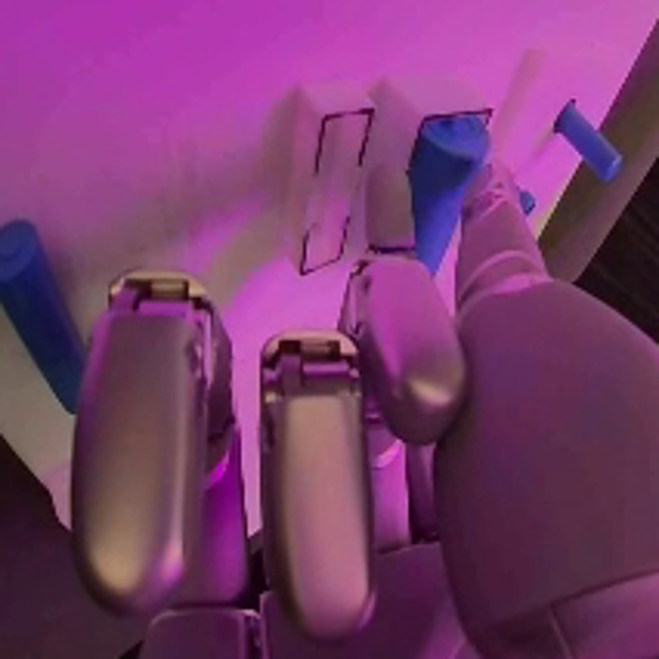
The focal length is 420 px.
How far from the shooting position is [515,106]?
17.4 centimetres

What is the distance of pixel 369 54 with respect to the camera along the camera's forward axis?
0.121m

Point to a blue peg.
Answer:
(35, 314)

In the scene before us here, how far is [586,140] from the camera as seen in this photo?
0.623 ft

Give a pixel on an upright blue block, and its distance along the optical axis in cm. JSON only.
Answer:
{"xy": [443, 190], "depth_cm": 13.7}

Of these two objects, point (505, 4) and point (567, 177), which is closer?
point (505, 4)

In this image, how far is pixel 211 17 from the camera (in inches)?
3.53

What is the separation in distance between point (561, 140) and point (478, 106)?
5.46 inches

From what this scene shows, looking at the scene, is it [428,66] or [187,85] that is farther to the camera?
[428,66]

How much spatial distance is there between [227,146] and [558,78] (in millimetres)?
174

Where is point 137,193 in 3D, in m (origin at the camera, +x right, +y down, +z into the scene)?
(-0.054, -0.028, 0.110)

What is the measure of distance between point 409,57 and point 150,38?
84 millimetres

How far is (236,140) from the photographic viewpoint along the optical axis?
0.117m

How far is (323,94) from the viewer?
0.117 metres

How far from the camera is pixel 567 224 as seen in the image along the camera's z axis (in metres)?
0.401

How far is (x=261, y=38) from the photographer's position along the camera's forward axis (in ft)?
0.329

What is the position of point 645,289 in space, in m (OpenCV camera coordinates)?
(1.186, -0.114, 1.266)

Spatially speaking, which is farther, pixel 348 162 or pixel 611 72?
pixel 611 72

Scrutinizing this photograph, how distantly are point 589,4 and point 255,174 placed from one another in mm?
177
